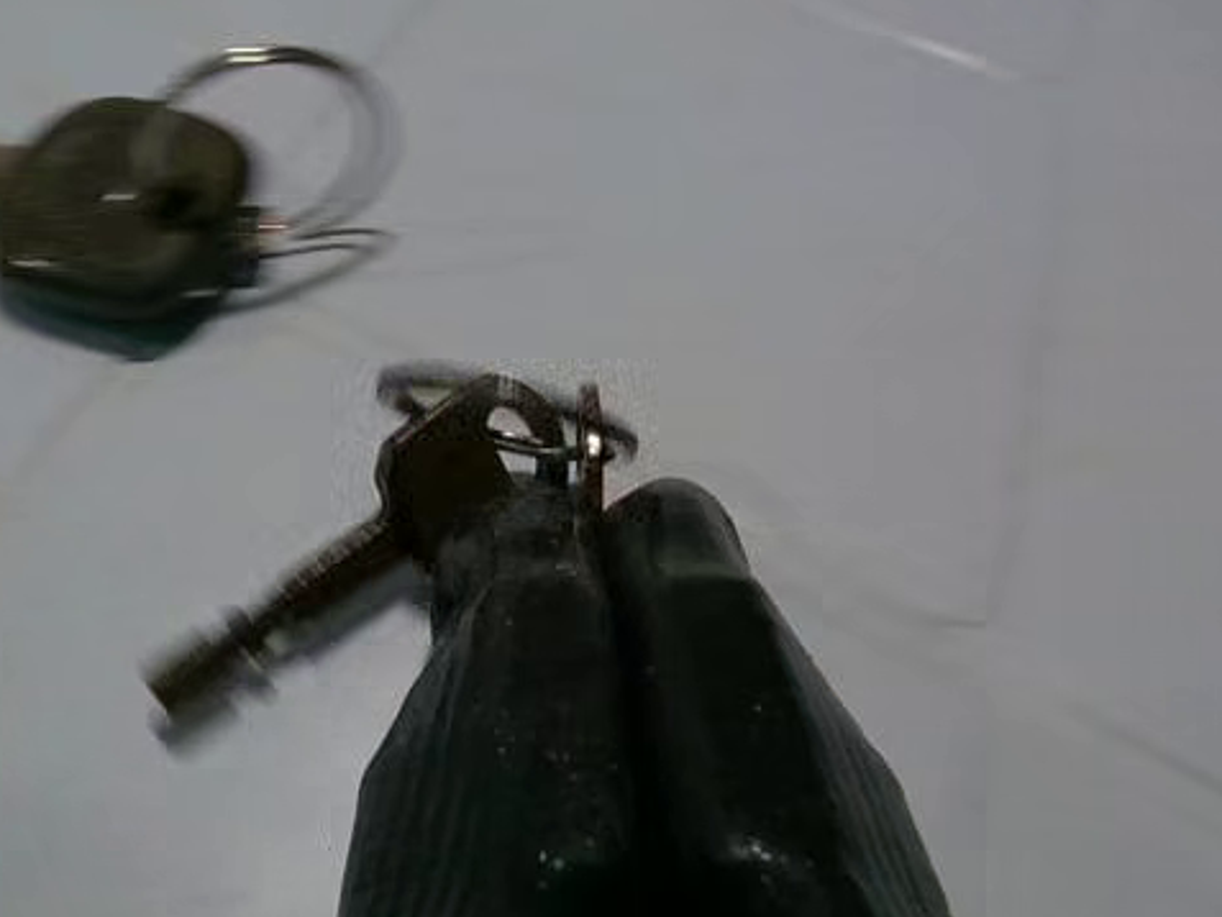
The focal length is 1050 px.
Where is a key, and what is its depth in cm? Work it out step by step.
Position in the image: (439, 470)
Edge pixels: (176, 721), (530, 390)
Size in the image = sqrt((530 - 176)^2 + (721 - 390)^2) = 485 px
Actual size ≈ 5.7 cm
Depth = focal length * actual size / size in the image = 1050 * 5.7 / 485 = 12.3 cm
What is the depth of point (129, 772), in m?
0.102
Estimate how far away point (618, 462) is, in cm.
12.5
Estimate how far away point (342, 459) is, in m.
0.124
